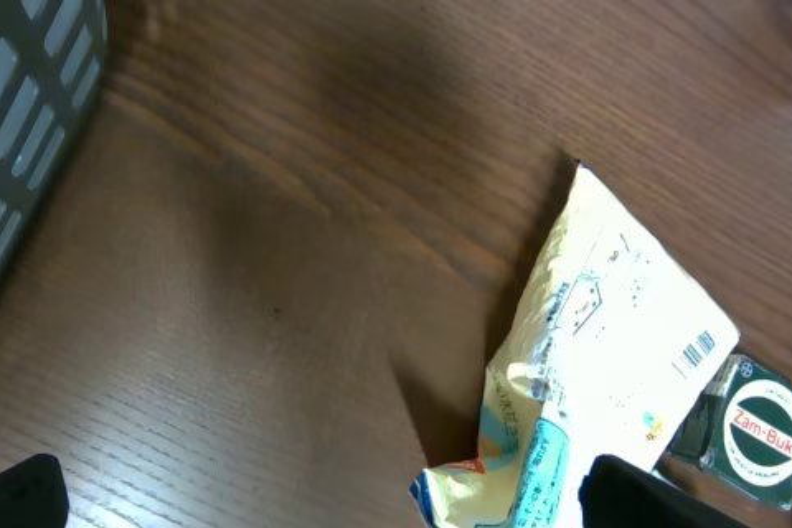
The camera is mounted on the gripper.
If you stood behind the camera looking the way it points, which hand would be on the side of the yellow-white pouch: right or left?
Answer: right
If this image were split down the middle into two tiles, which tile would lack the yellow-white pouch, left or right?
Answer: left
